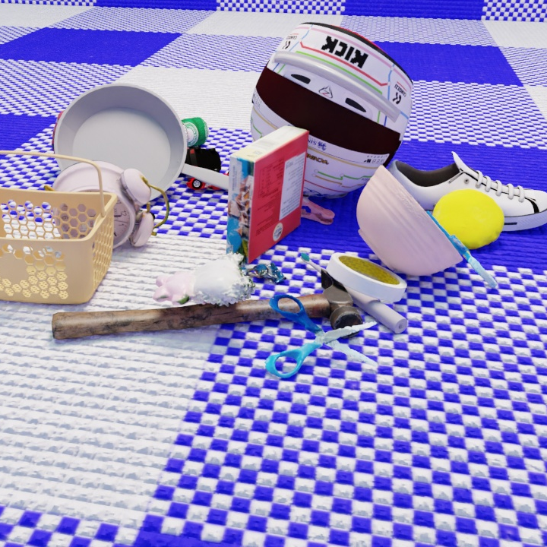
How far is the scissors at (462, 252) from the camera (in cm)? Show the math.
Edges: (428, 212), (497, 288)
True size parallel to the image plane ≈ 12.8 cm
Apparent size = √((497 - 428)² + (288 - 212)²) = 103 px
Focal length ≈ 700 px
Depth = focal length × true size / apparent size = 700 × 12.8 / 103 = 87.0 cm
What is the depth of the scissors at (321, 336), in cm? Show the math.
Edges: (265, 364), (377, 364)
True size parallel to the image plane ≈ 11.5 cm
Apparent size = 377 - 265 = 112 px
Depth = focal length × true size / apparent size = 700 × 11.5 / 112 = 71.9 cm
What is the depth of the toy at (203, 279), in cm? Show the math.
Edges: (155, 300), (243, 272)
True size parallel to the image plane ≈ 10.0 cm
Apparent size = √((243 - 155)² + (300 - 272)²) = 92 px
Depth = focal length × true size / apparent size = 700 × 10.0 / 92 = 76.1 cm
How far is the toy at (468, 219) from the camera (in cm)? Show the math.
Edges: (442, 196), (497, 239)
True size parallel to the image plane ≈ 9.4 cm
Apparent size = √((497 - 442)² + (239 - 196)²) = 70 px
Depth = focal length × true size / apparent size = 700 × 9.4 / 70 = 94.0 cm
